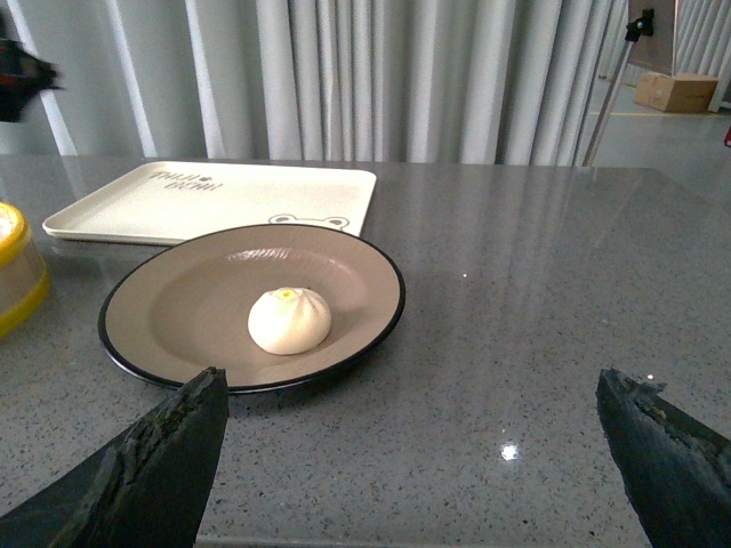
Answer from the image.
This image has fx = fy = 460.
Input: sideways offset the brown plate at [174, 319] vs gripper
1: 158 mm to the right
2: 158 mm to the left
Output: 2
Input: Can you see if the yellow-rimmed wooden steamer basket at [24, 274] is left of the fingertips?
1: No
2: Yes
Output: 2
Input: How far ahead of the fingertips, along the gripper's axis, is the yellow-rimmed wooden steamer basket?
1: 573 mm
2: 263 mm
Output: 2
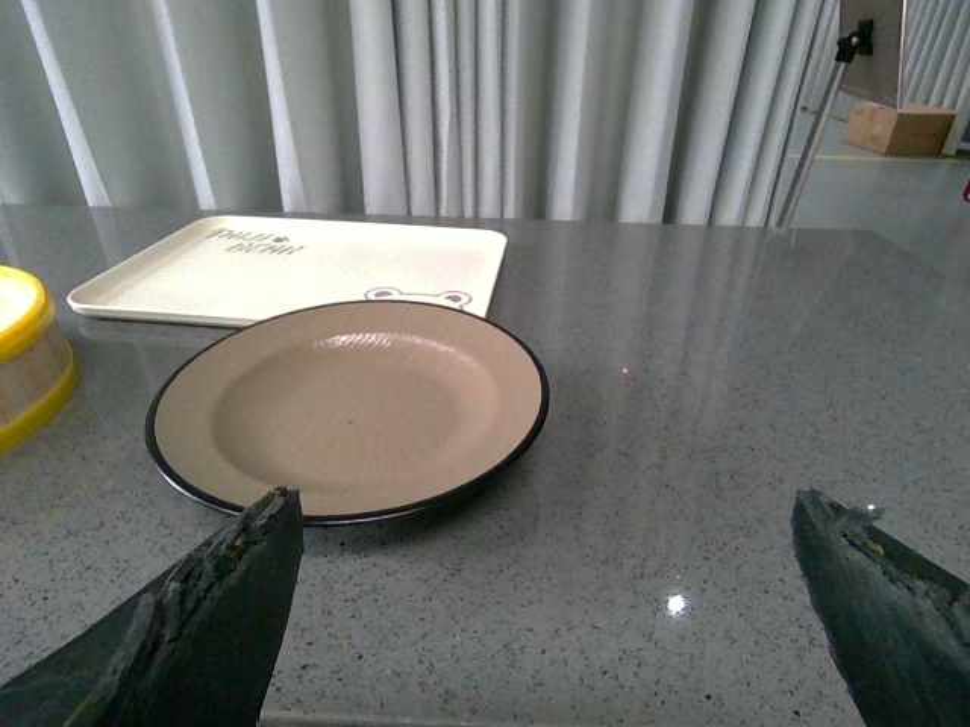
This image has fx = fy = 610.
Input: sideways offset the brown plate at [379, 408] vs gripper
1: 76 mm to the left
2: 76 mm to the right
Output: 1
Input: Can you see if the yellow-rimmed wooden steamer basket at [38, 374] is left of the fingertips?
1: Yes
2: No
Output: 1
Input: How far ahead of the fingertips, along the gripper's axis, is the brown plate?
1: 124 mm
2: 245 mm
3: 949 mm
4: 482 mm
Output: 2
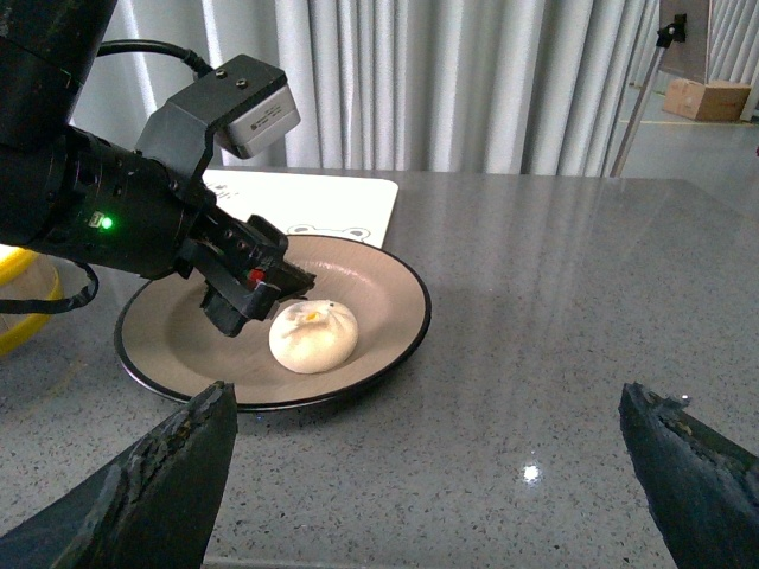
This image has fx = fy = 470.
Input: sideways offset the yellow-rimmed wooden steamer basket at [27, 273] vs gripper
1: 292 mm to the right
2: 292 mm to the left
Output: 2
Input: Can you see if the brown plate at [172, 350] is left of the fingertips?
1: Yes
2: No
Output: 1
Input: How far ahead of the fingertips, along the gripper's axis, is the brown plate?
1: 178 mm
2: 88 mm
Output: 1
